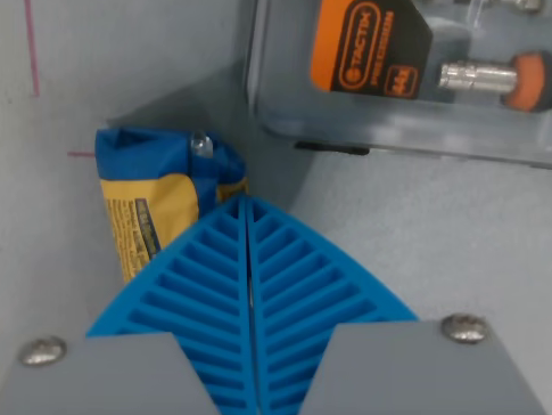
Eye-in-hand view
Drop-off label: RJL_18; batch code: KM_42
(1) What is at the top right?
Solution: A clear plastic tool case
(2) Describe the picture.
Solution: A gripper with ribbed blue fingers is over a grey surface, near a crumpled blue and yellow packet and a clear case with an orange and black label.
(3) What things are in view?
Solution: A blue and yellow packet, a clear plastic case with tools, and a gripper with blue fingers on a grey surface.
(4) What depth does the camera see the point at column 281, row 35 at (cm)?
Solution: Approximately 15.1 cm.
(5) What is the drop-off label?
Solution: The drop-off label is RJL_18.
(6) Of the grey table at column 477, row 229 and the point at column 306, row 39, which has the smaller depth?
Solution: Pretty sure it's the point at column 306, row 39.
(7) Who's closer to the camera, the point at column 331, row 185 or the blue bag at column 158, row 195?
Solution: The blue bag at column 158, row 195, by the look of it.
